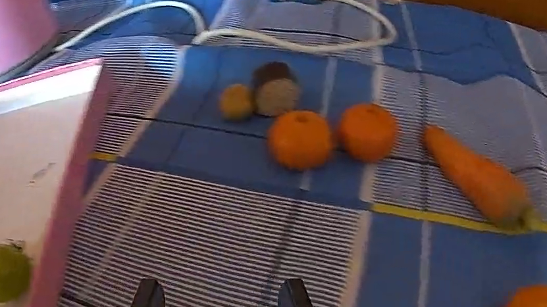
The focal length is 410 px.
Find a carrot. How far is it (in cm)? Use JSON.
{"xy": [486, 183], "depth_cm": 19.9}
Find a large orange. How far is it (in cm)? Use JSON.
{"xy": [366, 127], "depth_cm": 23.9}
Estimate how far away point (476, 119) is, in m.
0.26
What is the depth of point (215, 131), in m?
0.29
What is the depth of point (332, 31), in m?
0.36
